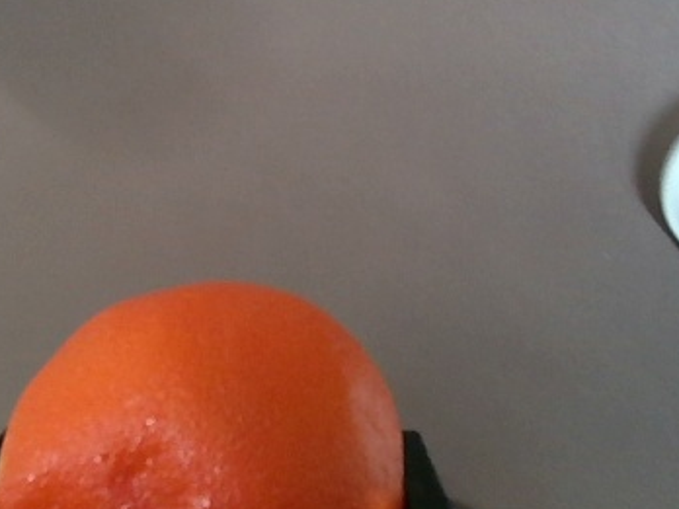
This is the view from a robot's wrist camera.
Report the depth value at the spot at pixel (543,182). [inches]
Depth: 12.0in.

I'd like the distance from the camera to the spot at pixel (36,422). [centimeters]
It's roughly 12.4cm from the lens.

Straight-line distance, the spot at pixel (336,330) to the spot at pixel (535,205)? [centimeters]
Estimated: 18.7cm.

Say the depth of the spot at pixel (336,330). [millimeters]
Depth: 143mm.

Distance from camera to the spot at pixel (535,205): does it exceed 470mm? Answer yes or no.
No

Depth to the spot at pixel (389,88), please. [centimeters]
29.4cm from the camera.

